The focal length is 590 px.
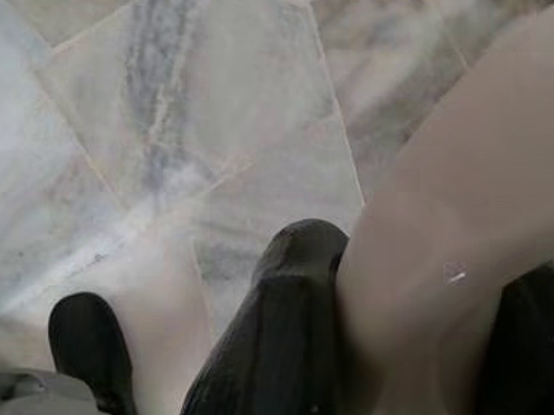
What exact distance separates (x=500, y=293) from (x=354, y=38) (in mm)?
662

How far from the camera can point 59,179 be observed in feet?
2.120

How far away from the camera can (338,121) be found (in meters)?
0.683

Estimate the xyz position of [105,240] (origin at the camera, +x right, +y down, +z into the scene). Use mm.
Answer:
(-185, 37, 648)

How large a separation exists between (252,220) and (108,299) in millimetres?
178

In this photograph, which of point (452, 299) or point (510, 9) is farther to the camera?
point (510, 9)

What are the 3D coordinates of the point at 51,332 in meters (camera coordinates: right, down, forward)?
(-0.236, 0.132, 0.626)

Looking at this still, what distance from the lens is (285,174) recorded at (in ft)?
2.204

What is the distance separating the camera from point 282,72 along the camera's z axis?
67.9cm

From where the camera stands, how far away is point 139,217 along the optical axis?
65.2cm

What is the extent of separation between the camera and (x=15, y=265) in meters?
0.637

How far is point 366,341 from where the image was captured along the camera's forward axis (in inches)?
2.58

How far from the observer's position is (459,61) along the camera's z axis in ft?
2.323

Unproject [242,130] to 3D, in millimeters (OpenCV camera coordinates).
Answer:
(-38, -88, 669)

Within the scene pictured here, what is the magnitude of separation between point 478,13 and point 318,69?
220 millimetres

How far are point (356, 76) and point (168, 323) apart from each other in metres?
0.355

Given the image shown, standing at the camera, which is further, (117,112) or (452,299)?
(117,112)

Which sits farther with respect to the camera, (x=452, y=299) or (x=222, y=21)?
(x=222, y=21)

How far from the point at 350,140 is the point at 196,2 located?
237 mm

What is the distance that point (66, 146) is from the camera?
64.9 centimetres
